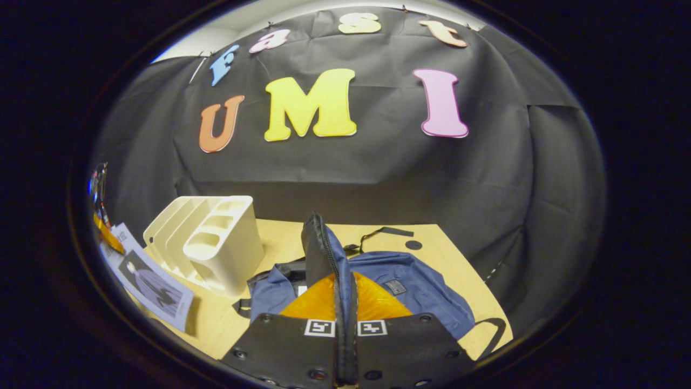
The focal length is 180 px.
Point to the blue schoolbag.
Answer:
(410, 286)

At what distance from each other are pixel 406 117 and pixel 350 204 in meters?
0.39

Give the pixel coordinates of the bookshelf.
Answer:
(216, 238)

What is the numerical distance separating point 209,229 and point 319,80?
636 millimetres

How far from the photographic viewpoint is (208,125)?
58.9 cm

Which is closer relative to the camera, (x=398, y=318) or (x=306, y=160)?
(x=398, y=318)

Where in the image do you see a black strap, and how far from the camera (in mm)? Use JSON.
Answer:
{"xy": [401, 233], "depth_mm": 601}

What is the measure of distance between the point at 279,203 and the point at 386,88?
24.71 inches

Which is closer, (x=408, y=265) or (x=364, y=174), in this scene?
(x=408, y=265)

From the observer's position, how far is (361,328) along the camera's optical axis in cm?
6.4

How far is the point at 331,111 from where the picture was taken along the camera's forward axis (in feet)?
1.66

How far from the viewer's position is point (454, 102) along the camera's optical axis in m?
0.37

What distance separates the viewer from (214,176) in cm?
68.1

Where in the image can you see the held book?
(151, 284)

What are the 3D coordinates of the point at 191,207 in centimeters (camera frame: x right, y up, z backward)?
(-48.4, 1.4, -41.2)

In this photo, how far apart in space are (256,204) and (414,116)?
715 millimetres

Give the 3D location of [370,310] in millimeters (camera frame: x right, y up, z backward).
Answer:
(16, -64, -85)

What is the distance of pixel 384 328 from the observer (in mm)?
61

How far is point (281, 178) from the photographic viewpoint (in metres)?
0.63

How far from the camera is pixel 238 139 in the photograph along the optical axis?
0.60 m
